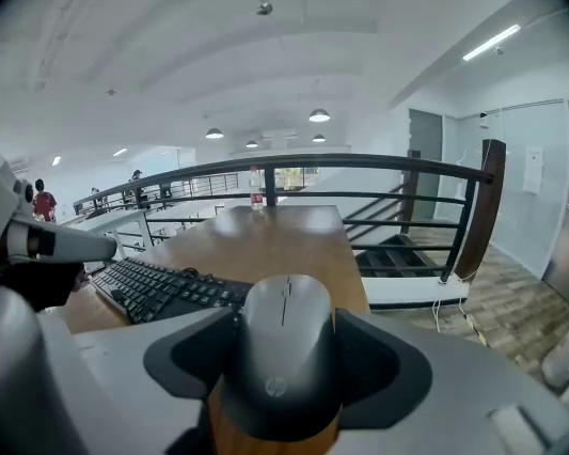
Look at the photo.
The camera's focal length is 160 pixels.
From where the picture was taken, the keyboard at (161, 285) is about 23.0 cm away.
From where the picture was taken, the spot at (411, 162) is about 76.3 cm away.
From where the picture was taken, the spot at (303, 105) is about 477.3 cm away.
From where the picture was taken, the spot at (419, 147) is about 270.1 cm away.
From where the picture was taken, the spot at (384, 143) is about 307.3 cm away.
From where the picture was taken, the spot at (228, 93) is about 390.9 cm away.
